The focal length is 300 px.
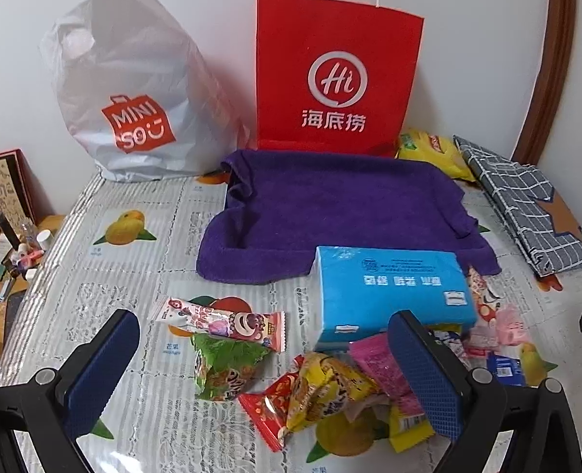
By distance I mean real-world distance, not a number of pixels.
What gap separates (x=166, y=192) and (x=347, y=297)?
0.997ft

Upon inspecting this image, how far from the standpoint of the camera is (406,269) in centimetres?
26.2

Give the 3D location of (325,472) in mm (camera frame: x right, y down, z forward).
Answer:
(31, 183, 178)

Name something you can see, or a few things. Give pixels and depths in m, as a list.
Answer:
- purple-lined tray (337,201): 0.416 m

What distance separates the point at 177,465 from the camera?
169 mm

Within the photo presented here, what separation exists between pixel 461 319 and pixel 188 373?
248mm

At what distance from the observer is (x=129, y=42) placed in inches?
9.72

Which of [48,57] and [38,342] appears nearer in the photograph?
[38,342]

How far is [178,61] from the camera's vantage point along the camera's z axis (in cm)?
30.1

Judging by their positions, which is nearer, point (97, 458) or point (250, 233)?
point (97, 458)

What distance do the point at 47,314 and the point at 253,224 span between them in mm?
276

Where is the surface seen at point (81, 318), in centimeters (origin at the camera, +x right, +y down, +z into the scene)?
(-21.9, 8.9, 25.0)

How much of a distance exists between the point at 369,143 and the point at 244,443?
42.4cm

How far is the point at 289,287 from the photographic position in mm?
312

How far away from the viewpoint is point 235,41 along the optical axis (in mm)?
416

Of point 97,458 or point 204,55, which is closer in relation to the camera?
point 97,458

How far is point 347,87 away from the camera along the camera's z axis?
37.7cm

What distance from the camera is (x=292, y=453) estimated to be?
0.189 meters
